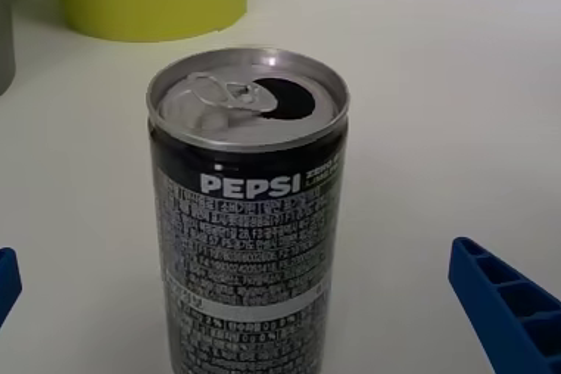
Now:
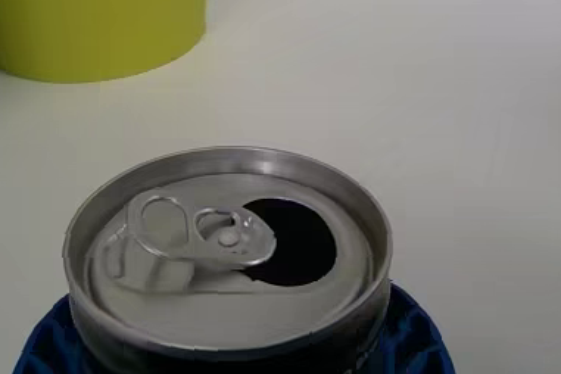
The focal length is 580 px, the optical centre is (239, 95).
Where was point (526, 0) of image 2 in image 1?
out of view
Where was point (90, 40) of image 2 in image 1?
[151, 6]
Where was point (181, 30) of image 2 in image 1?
[227, 3]
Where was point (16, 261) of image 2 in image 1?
[94, 160]
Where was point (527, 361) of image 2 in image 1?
[487, 244]
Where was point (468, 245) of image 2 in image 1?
[453, 170]
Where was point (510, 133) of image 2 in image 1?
[502, 96]
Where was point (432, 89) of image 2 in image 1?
[439, 61]
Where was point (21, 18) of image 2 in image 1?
out of view
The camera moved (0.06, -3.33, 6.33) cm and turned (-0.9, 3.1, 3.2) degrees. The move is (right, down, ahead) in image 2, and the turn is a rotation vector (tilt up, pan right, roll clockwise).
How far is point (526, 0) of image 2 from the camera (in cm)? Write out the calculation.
Match in image 1: out of view, so can't triangulate
Estimated depth ≈ 46.6 cm
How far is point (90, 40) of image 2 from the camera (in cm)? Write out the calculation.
Match in image 1: (151, 6)
Lens distortion: small
Corrected for the turn = (151, 6) rotated by (0.9, -3.1, -3.2) degrees = (113, 2)
Disparity in y = 2 − 40 = -38 px
Pixels from centre = 2 − 95 = -93 px
Depth = (focal length × move down − pixels from centre × move ahead) / disparity = (580 × (-3.33) − (-93) × 6.33) / (-38) = (-1931.4 − (-588.69)) / (-38) = -1342.71 / (-38) = 35.3 cm
